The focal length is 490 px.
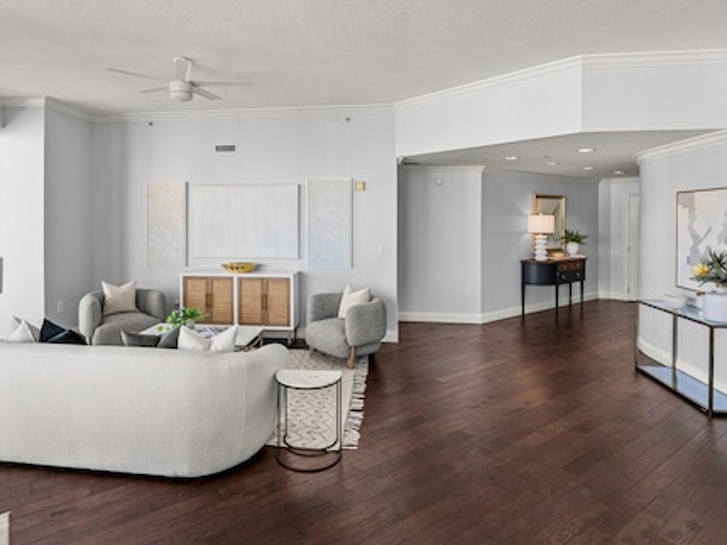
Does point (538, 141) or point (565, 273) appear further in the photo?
point (565, 273)

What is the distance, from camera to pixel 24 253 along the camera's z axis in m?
5.22

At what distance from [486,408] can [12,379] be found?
330 centimetres

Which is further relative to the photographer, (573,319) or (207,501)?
(573,319)

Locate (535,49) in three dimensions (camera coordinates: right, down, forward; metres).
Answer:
(1.35, -1.78, 3.87)

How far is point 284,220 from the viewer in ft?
19.6

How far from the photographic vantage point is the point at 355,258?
5999 mm

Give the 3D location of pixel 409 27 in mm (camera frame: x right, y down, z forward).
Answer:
(325, -1748, 3366)

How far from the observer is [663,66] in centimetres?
407

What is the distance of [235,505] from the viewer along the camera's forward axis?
2654 millimetres

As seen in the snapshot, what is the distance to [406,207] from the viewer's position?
23.4 ft

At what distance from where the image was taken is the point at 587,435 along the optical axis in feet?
11.9

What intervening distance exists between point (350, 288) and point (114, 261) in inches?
125

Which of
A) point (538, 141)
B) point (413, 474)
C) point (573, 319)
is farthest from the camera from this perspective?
point (573, 319)

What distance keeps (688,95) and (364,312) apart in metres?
3.33

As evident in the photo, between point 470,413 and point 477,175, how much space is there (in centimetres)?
391

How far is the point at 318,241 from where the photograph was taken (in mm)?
5975

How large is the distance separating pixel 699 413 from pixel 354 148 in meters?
4.09

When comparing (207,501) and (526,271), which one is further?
(526,271)

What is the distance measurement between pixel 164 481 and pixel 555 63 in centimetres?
430

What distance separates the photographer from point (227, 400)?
2.82m

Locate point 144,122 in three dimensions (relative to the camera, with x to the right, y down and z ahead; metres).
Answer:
(-2.84, -1.94, 5.95)

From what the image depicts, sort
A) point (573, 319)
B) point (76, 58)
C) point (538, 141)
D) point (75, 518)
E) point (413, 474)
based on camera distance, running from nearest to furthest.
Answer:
1. point (75, 518)
2. point (413, 474)
3. point (76, 58)
4. point (538, 141)
5. point (573, 319)
